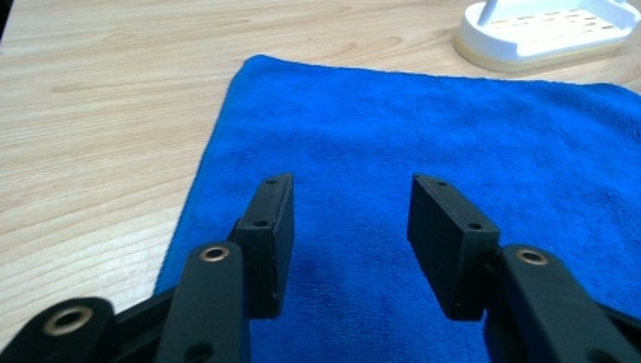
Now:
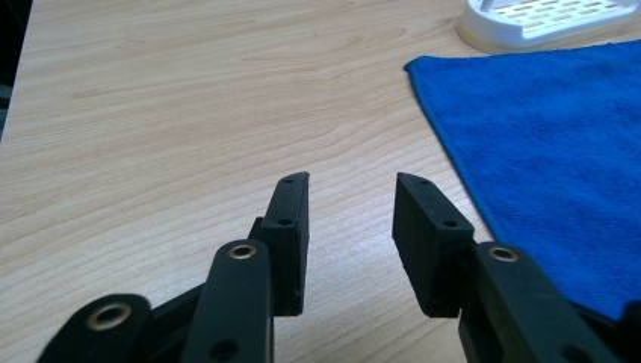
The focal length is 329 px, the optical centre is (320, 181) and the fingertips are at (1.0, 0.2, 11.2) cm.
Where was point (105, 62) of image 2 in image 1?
[89, 56]
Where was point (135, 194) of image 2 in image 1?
[110, 198]
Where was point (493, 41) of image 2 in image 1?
[488, 56]
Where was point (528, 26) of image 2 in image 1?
[524, 43]
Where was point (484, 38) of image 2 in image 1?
[479, 53]
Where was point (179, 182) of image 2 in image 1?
[158, 187]
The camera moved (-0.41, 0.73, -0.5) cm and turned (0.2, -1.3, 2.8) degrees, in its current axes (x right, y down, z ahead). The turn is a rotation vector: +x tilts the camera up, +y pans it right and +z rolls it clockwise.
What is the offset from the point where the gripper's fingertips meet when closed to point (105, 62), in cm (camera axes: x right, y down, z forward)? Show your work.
Same point in image 1: (89, 56)
Lens distortion: small
Corrected for the turn = (89, 56) rotated by (-0.2, 1.3, -2.8) degrees = (95, 70)
Parallax in x = 95 − 105 = -10 px
Pixels from centre = 95 − 320 = -225 px
Depth = (focal length × move right − pixels from centre × move ahead) ÷ parallax = (329 × (-0.41) − (-225) × (-0.5)) ÷ (-10) = (-134.89 − 112.5) ÷ (-10) = -247.39 ÷ (-10) = 24.7 cm
Right of the camera ≈ -16.4 cm
Down from the camera ≈ -9.0 cm
Offset = (right, down, depth) − fingertips = (-16.4, -9.0, 24.7) − (1.0, 0.2, 11.2) = (-17.4, -9.2, 13.5) cm
Is that point where the fingertips would close? no
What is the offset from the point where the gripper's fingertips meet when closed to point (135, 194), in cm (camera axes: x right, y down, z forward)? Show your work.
Same point in image 1: (110, 198)
Lens distortion: small
Corrected for the turn = (110, 198) rotated by (-0.2, 1.3, -2.8) degrees = (121, 209)
Parallax in y = 209 − 194 = 15 px
Pixels from centre = 209 − 181 = 28 px
Depth = (focal length × move down − pixels from centre × move ahead) ÷ parallax = (329 × 0.73 − 28 × (-0.5)) ÷ 15 = (240.17 − (-14)) ÷ 15 = 254.17 ÷ 15 = 16.9 cm
Right of the camera = (x − centre x) × depth ÷ focal length = (135 − 320) × 16.9 ÷ 329 = -9.5 cm
Down from the camera = (y − centre y) × depth ÷ focal length = (194 − 181) × 16.9 ÷ 329 = 0.7 cm
Offset = (right, down, depth) − fingertips = (-9.5, 0.7, 16.9) − (1.0, 0.2, 11.2) = (-10.5, 0.5, 5.7) cm
Is that point where the fingertips would close? no
